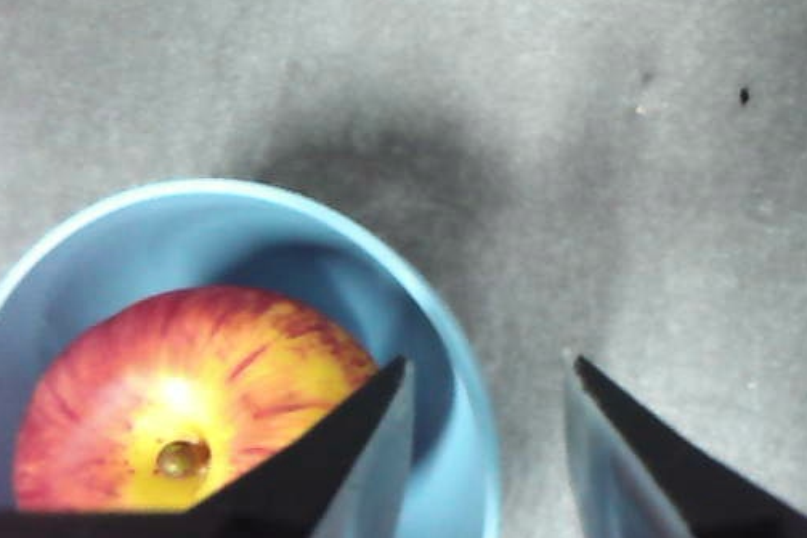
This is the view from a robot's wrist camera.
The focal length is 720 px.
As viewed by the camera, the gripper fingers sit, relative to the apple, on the right.
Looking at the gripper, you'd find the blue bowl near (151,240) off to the left in this shot.
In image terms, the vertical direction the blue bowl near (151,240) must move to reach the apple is down.
